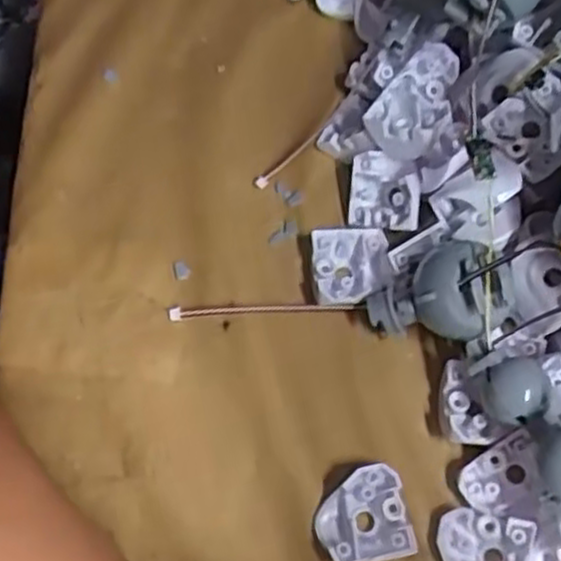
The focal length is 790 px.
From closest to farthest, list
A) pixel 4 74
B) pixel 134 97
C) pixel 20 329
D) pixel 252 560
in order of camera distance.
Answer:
pixel 252 560 → pixel 20 329 → pixel 134 97 → pixel 4 74

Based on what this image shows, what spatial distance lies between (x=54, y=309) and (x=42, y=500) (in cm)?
11.5

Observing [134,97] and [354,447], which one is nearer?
[354,447]

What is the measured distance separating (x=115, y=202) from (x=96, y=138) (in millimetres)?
35

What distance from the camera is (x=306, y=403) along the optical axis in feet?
0.990

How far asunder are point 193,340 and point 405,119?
0.404 ft

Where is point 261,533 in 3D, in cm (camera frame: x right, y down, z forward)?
(-0.7, 9.1, 27.9)

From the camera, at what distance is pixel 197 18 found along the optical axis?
0.386 meters

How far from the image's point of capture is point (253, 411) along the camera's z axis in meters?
0.298

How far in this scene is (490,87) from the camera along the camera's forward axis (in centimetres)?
32.2

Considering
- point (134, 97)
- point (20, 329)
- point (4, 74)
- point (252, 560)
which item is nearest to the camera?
point (252, 560)

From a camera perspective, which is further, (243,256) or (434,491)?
(243,256)

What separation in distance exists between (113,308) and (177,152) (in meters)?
0.080

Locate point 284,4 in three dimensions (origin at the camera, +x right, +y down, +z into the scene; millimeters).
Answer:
(2, -133, 392)

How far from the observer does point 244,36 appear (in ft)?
1.273

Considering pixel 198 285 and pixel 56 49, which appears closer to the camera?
pixel 198 285

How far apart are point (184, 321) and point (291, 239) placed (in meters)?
0.057

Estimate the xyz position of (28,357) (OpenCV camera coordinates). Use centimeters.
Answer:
(-9.7, 3.0, 30.6)

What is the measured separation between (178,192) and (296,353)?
8.9 cm

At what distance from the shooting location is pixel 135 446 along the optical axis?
11.49 inches

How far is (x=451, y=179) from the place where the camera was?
0.316 m

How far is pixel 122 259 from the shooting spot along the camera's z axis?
325 mm

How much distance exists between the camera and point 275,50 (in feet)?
1.257
